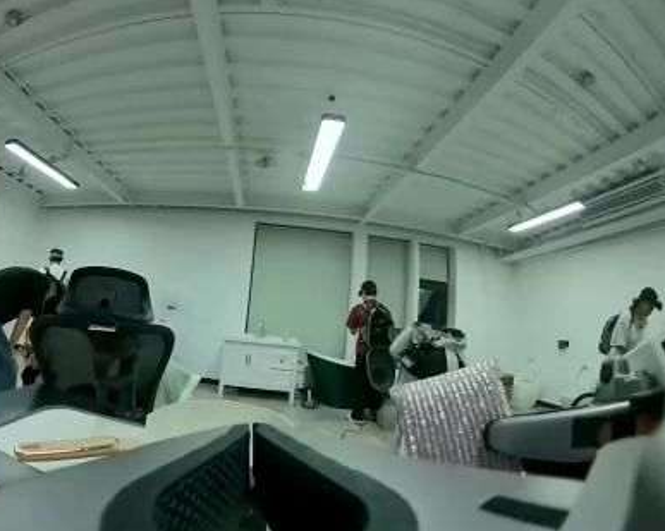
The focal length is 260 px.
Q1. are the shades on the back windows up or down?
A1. The large left one is fully down, while the one on the far right is partly raised.

Q2. how far is the spot at (256, 129) from the office chair at pixel (102, 349) in real life
A2. 2.41 meters

Q3. Need depth of the office chair at pixel (102, 349) from the camera.
A3. 0.60 meters

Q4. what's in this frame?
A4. A wide-angle view of a white room with a ribbed ceiling, where several people, some wearing caps and backpacks, stand among a black mesh office chair, a white cabinet, a dark green tub and silvery bubble-wrap-like material.

Q5. Tell me the distance between the camera and the spot at (253, 323).
A5. 3.62 meters

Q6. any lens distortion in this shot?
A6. Yes, it has a strong fisheye look, with the ceiling beams and walls visibly bent.

